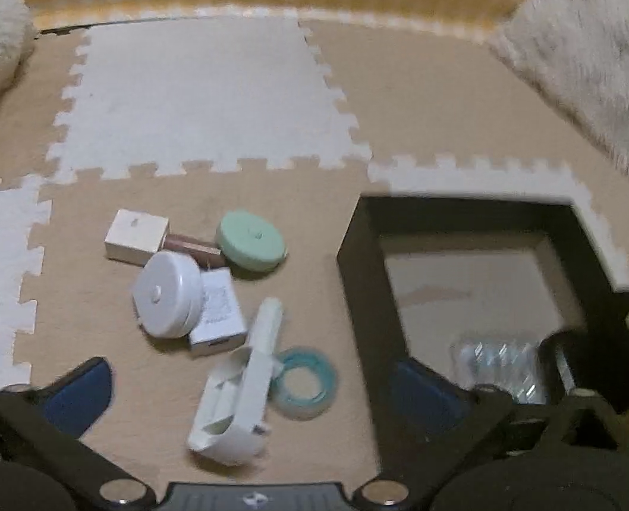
[request] I want to know how far the point at <222, 312> is from the floor mat seen at <196, 110>. Answer in millimeters. No need to be exact. Return JSON.
[reply] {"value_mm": 231}
[request] Tell me how far it is between the point at <309, 27> and the single black box seen at <365, 295>. Answer in millimeters. No need to be exact. Return JSON.
[reply] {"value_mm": 431}
[request] How far is the point at <222, 342> to the point at <395, 41> (millimeters)? No need to be exact. Return JSON.
[reply] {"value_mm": 502}
[request] Quick one: the single black box seen at <365, 295> nearer the lens than the point at <514, 287>? Return JSON.
[reply] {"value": true}
[request] Looking at this photo, what's the depth of the point at <222, 312> (millimeters)? No need to be exact. Return JSON.
[reply] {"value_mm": 266}
